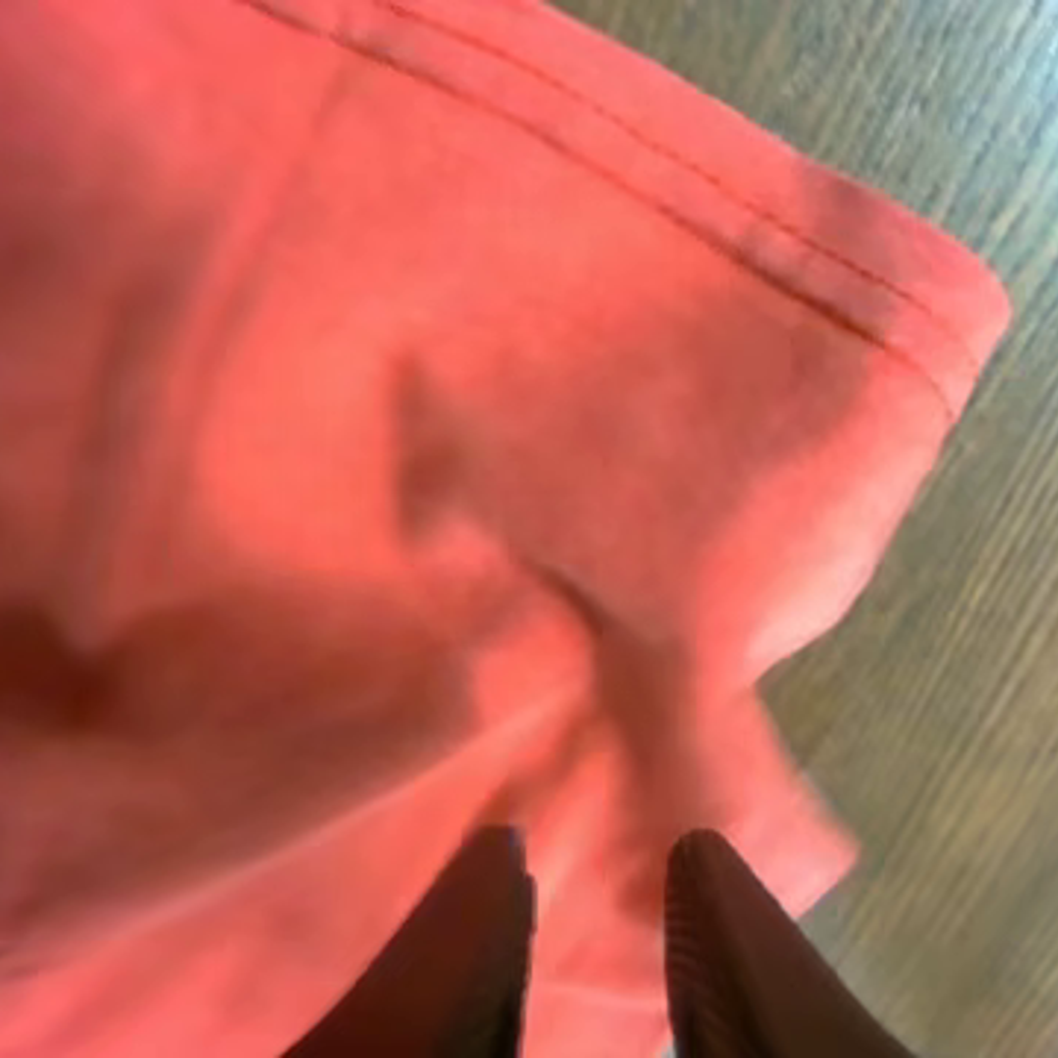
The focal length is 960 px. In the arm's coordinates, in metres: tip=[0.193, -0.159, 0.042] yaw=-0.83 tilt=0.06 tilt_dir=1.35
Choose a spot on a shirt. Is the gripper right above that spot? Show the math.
Shirt: pixel (107, 442)
Going straight down, the gripper lands at: (605, 649)
Error right in the picture ≈ -0.069 m
Error up in the picture ≈ 0.029 m
Picture right, in the arm's axes = (cos(yaw), sin(yaw)) = (cos(-0.83), sin(-0.83)) = (0.675, -0.738)
Picture up, in the arm's axes = (-sin(yaw), cos(yaw)) = (0.738, 0.675)
Move = error right × picture right + error up × picture up = -0.069 × (0.675, -0.738) + 0.029 × (0.738, 0.675) = (-0.025, 0.070) m
New position = tip + move = (0.193, -0.159) + (-0.025, 0.070) = (0.168, -0.089) m
Distance to move = √((-0.025)² + 0.070²) = 0.074 m
Lined up (within 0.02 m)? 0.074 ≥ 0.02, so no
